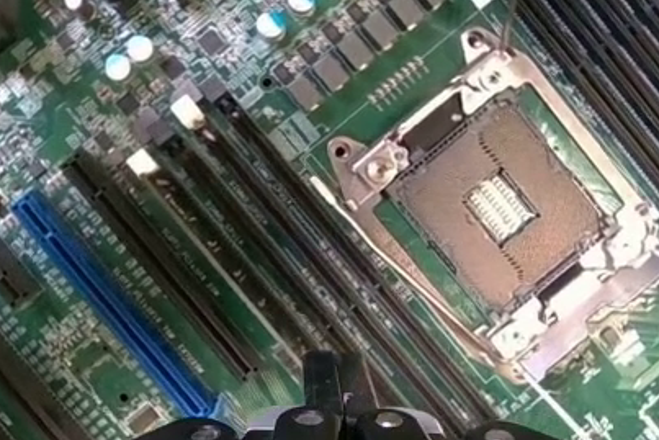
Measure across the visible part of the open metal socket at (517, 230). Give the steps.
Actual span ≈ 8.3 cm
Endpoints: (419, 110), (586, 315)
Apparent span = √((586 − 419)² + (315 − 110)²) = 264 px
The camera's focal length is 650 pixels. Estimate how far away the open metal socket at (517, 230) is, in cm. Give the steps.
Depth = focal length × actual span ÷ apparent span = 650 × 8.3 ÷ 264 = 20.4 cm
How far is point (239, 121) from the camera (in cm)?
20.3
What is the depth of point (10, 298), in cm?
19.9
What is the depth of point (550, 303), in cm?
20.7
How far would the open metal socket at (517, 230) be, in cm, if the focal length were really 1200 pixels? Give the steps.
Depth = focal length × actual span ÷ apparent span = 1200 × 8.3 ÷ 264 = 37.7 cm
